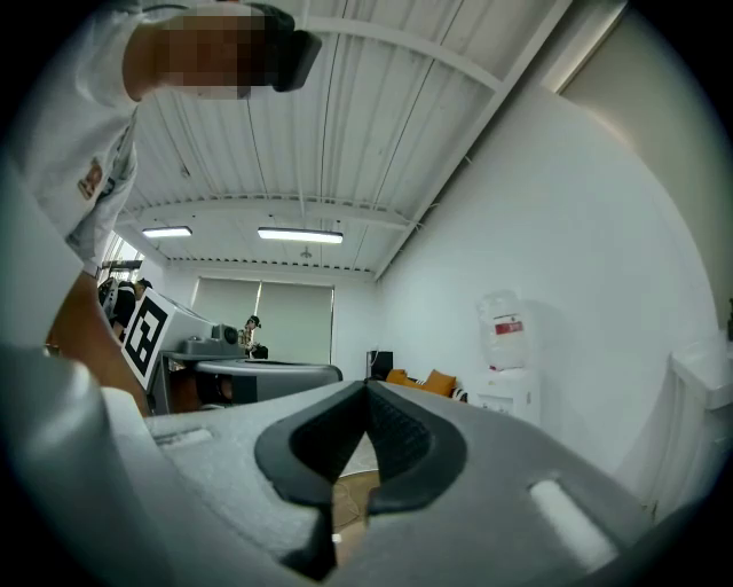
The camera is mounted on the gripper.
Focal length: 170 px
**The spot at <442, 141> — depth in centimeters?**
137 cm

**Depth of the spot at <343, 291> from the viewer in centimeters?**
402 cm

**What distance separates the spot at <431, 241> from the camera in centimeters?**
214 cm

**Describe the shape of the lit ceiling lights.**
They are long, narrow rectangles.

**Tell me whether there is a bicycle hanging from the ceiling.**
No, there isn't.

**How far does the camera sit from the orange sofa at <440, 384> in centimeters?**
150 cm

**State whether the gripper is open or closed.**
The gripper looks nearly closed, with its black tips meeting at the far end.

